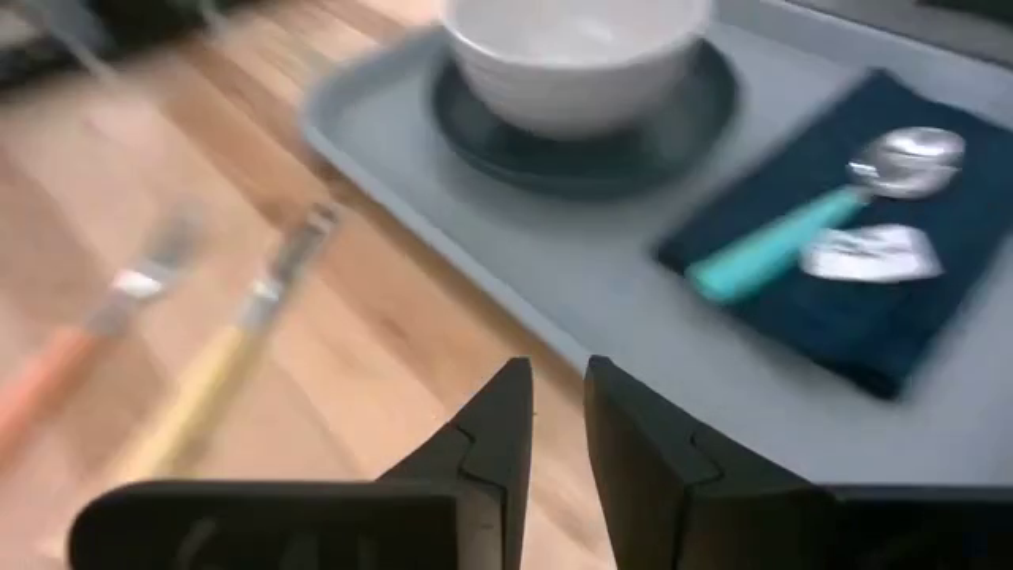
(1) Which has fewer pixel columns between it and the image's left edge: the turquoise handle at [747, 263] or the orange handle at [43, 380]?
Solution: the orange handle
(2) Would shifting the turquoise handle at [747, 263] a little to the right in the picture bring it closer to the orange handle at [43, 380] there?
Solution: no
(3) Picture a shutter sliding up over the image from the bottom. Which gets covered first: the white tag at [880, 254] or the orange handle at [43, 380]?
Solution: the orange handle
